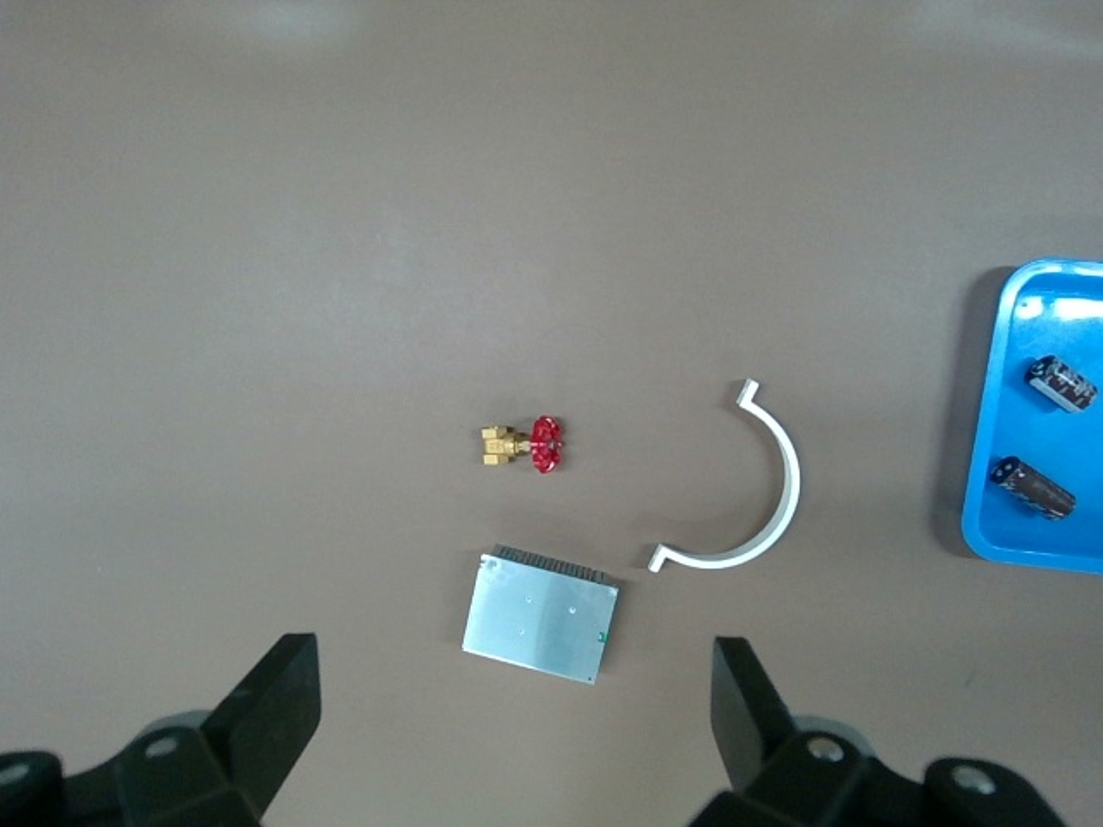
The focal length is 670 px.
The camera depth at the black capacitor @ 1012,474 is 57.5 centimetres.
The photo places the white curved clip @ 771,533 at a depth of 60.5 centimetres.
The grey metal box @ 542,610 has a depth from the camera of 62.0 centimetres.
